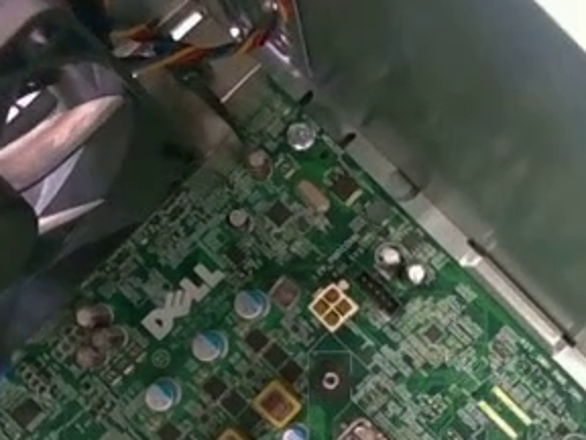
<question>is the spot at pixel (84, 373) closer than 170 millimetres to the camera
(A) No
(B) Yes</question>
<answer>(A)</answer>
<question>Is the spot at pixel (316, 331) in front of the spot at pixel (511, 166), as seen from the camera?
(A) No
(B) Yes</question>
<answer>(A)</answer>
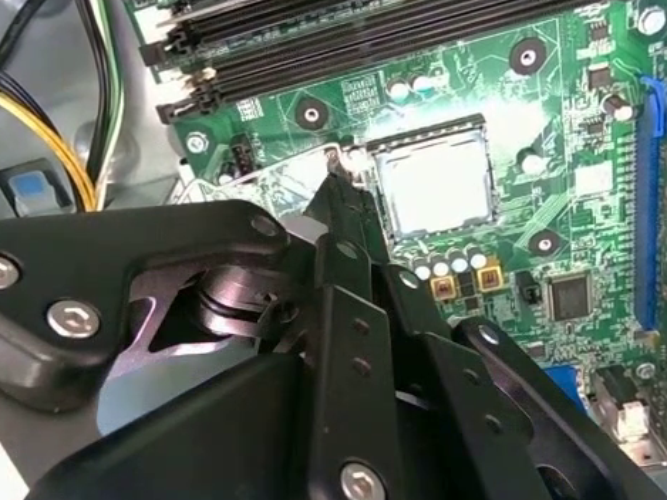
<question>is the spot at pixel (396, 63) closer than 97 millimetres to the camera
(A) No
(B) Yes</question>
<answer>(A)</answer>
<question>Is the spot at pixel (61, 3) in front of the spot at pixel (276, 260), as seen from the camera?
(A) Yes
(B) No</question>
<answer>(B)</answer>
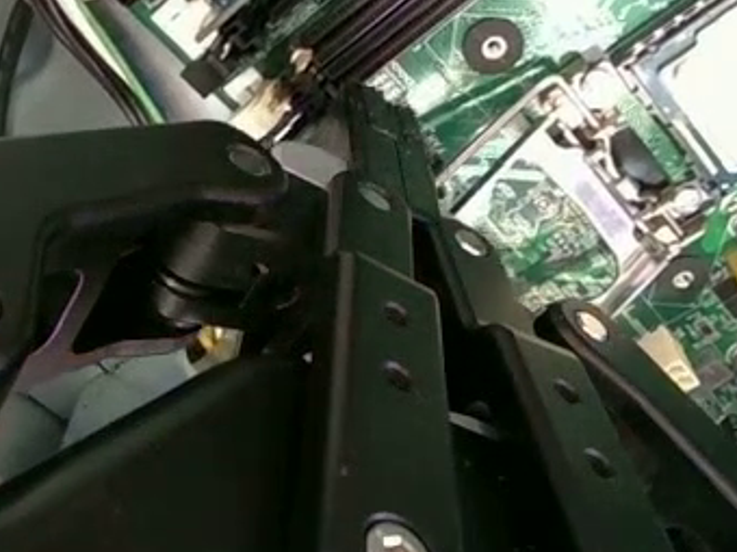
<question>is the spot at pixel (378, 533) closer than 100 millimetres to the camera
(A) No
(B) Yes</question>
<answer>(B)</answer>
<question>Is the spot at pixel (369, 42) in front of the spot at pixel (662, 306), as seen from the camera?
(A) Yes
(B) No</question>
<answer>(A)</answer>
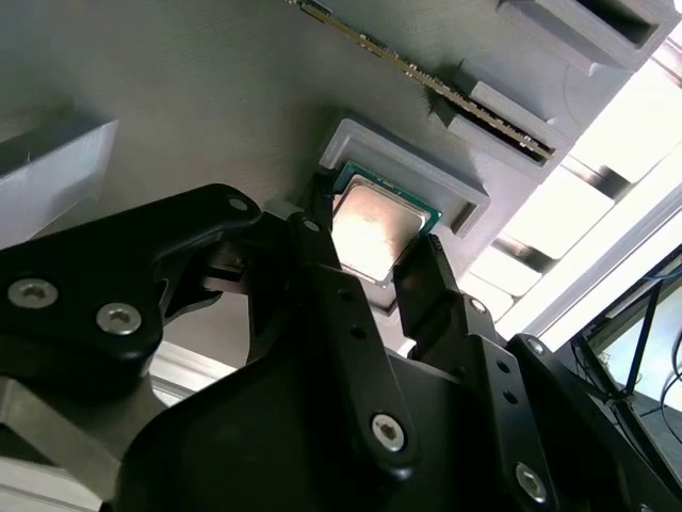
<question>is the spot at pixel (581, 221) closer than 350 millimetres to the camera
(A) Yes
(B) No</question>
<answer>(A)</answer>
